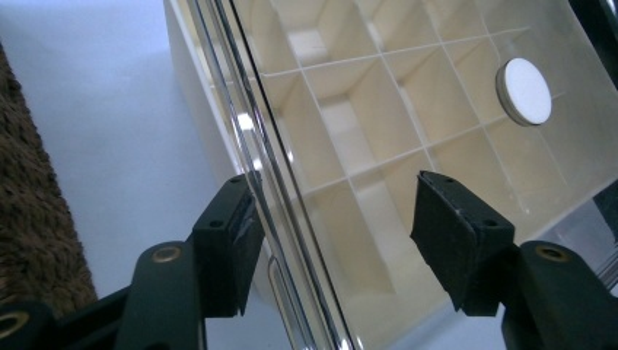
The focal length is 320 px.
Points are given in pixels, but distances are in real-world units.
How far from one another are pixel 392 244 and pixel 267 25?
0.532 ft

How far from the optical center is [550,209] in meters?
0.192

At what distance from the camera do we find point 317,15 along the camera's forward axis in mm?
228

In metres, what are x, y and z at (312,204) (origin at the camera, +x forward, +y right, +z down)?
(0.201, 0.003, 0.019)

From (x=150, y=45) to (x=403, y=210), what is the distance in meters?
0.195

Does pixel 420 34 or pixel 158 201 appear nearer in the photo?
pixel 158 201

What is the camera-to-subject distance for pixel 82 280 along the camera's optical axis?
5.48 inches

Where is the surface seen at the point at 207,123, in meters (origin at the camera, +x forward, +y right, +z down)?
(0.141, -0.045, -0.023)

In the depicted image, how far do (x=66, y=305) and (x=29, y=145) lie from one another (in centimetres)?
7.7

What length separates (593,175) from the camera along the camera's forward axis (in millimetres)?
222

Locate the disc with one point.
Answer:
(526, 91)

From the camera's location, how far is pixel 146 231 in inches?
6.52

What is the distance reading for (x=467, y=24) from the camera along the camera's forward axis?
25.8cm

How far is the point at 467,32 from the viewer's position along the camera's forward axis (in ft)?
0.843

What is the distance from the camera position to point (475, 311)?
7.4cm

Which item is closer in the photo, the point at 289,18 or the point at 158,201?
the point at 158,201

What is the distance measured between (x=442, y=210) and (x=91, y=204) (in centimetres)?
16.5

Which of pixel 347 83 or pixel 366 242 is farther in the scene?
pixel 347 83
